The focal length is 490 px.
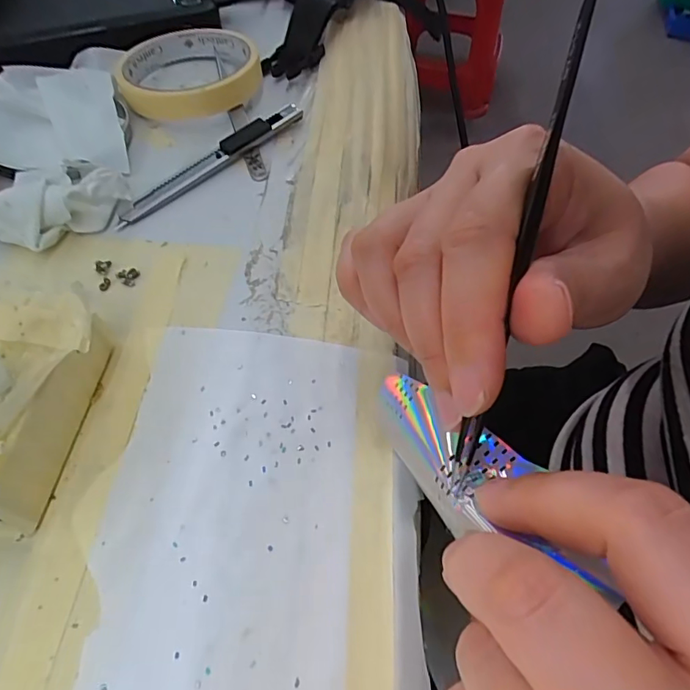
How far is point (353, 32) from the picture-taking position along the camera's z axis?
0.358 metres

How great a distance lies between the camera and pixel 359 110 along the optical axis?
0.307 metres

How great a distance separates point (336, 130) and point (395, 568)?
0.239m

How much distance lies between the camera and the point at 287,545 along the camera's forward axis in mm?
169

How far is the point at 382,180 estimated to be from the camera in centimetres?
27.7

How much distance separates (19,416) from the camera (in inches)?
6.18

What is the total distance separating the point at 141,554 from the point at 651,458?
0.763 ft

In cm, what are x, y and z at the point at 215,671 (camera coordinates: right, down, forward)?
(-3.9, 9.9, 14.9)

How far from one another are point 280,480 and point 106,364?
0.089 m

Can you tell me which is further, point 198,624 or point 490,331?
point 198,624

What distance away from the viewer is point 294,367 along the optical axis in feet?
0.681

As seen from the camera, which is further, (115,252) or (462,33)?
(462,33)

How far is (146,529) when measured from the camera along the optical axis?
17.0 cm

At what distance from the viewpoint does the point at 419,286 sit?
13.7 cm

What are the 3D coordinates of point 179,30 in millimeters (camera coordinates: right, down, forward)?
(-113, -214, 333)

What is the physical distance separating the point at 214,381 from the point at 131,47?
0.259 m

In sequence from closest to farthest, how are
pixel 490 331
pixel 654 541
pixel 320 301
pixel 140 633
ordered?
pixel 654 541 → pixel 490 331 → pixel 140 633 → pixel 320 301

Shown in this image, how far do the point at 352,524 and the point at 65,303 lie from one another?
0.434 feet

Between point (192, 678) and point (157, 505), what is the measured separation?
5.5cm

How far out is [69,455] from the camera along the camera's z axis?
0.601 feet

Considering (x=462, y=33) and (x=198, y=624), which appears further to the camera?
(x=462, y=33)

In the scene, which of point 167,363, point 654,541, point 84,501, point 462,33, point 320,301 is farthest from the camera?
point 462,33

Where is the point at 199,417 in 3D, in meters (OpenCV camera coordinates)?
(-0.058, 0.029, 0.194)
